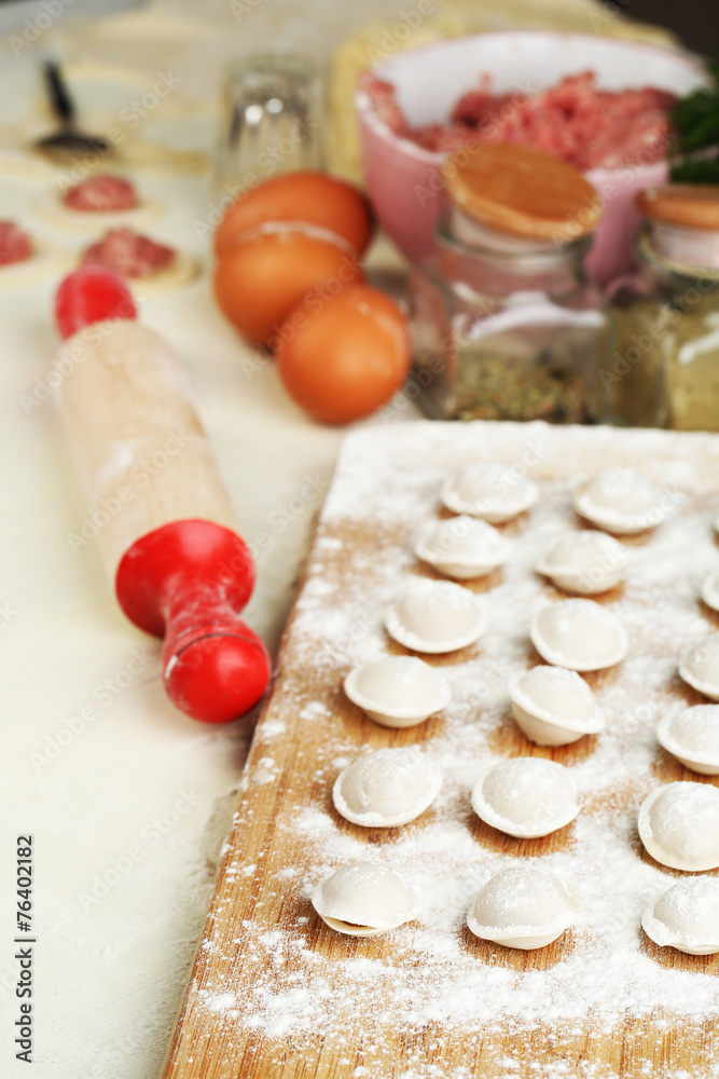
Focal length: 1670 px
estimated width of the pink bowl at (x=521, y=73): 0.14 m
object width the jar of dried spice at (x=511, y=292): 0.07 m
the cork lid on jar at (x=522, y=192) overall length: 0.06 m
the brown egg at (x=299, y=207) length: 0.06 m
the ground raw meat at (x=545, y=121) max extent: 0.11 m
